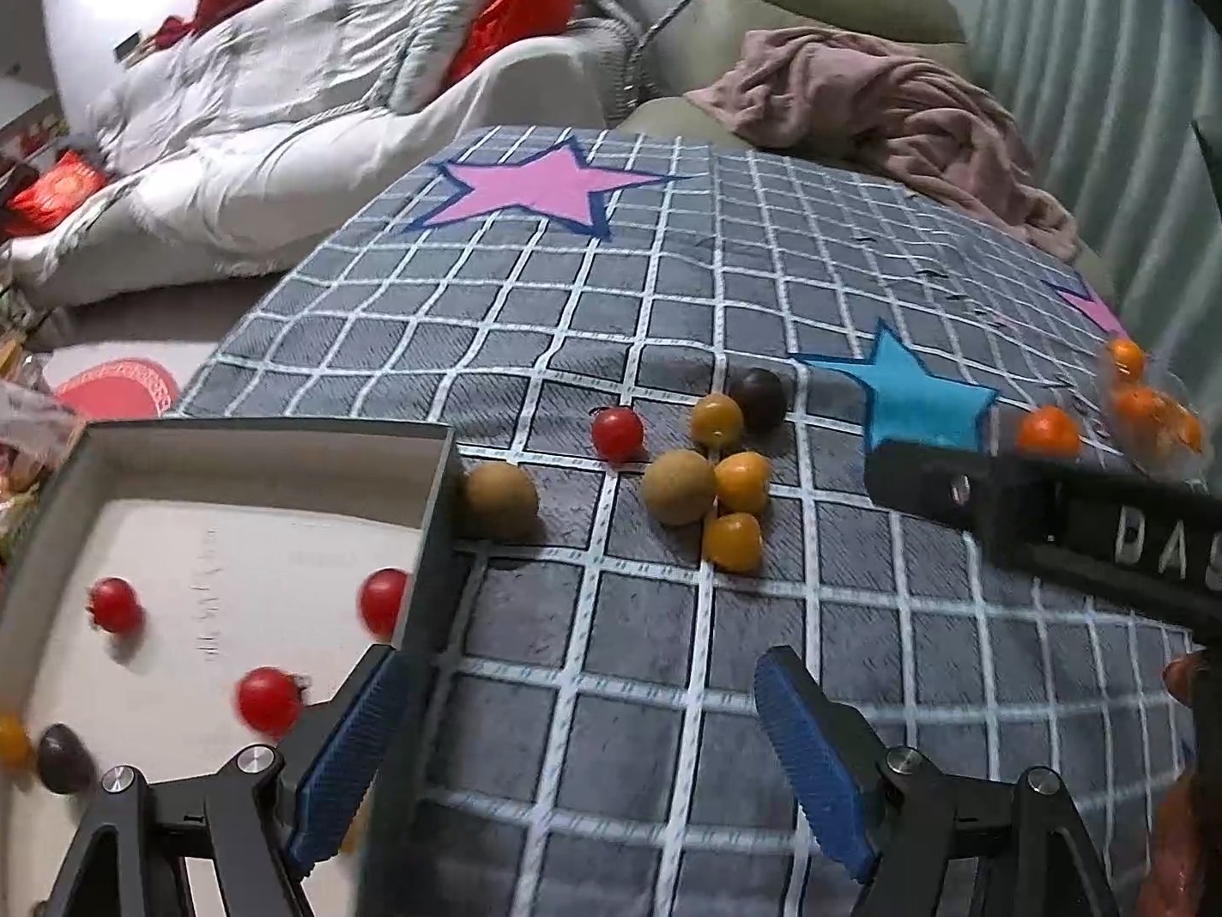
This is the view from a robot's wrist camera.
Find the true width of the brown round longan. I need it in mm. -> 27
how far the brown round longan seen at (500, 501) from the red tomato seen at (619, 432)
I need it in mm. -> 54
How far off is the grey checked blanket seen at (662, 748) from whoever took this picture? I need it in mm. -> 144
Planning a pinch grasp on the red tomato: how wide is it? I need it in mm. -> 20
Report the depth value at the brown round longan. I need it in mm. -> 173
